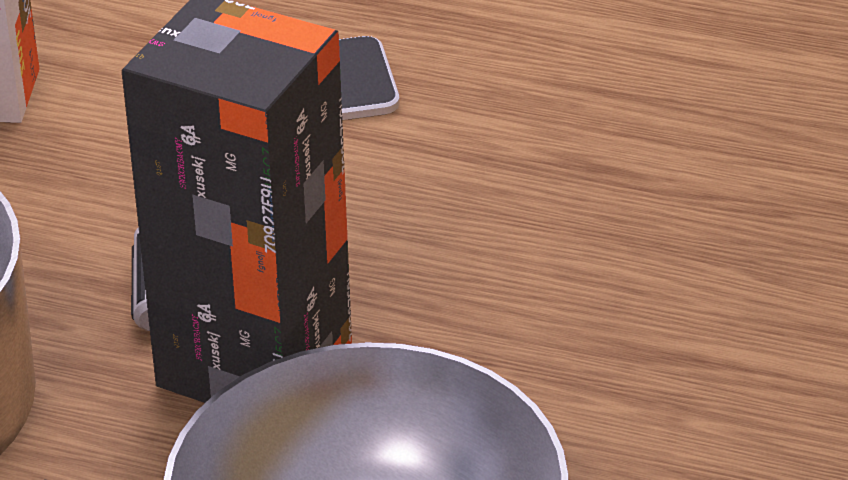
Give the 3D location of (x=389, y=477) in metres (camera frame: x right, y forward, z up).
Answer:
(-0.017, 1.281, -0.115)

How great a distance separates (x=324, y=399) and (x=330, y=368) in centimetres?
1.6

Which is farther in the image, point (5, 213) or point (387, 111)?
point (387, 111)

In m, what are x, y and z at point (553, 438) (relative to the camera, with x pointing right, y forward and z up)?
(0.060, 1.230, -0.093)

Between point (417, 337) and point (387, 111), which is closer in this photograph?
point (417, 337)

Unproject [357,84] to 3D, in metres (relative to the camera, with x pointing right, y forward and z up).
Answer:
(-0.038, 1.525, 0.090)

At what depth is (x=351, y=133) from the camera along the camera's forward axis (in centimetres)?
150.3

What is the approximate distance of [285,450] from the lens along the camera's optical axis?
1.277m

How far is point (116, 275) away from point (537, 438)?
0.935 feet

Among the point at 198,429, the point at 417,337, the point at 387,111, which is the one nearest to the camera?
the point at 198,429

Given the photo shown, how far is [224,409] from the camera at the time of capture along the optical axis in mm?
1259

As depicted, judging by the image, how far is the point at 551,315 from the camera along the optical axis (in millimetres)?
1380

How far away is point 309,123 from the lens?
1234 millimetres

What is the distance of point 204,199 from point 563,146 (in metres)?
0.311

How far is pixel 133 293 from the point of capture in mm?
1378

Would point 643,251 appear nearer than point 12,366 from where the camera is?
No

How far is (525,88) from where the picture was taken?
153.3cm

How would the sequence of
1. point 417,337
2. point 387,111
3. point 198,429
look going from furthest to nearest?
point 387,111 > point 417,337 > point 198,429

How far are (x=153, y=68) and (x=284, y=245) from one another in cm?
10.6

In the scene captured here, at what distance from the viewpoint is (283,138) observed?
47.73 inches

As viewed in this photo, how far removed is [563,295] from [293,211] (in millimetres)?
204

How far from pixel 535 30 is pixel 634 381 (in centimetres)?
31.2

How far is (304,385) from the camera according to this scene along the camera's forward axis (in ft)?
4.204
